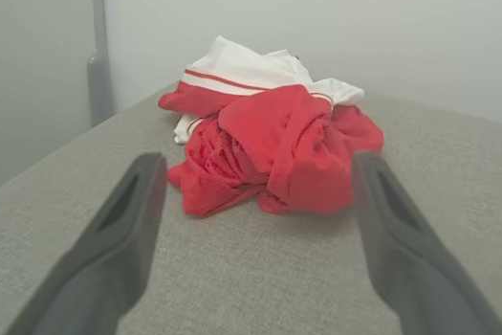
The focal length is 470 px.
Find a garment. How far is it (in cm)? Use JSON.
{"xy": [274, 140], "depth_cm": 27.8}
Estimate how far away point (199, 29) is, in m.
0.803
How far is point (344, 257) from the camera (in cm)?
28.6
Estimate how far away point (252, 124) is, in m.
0.293
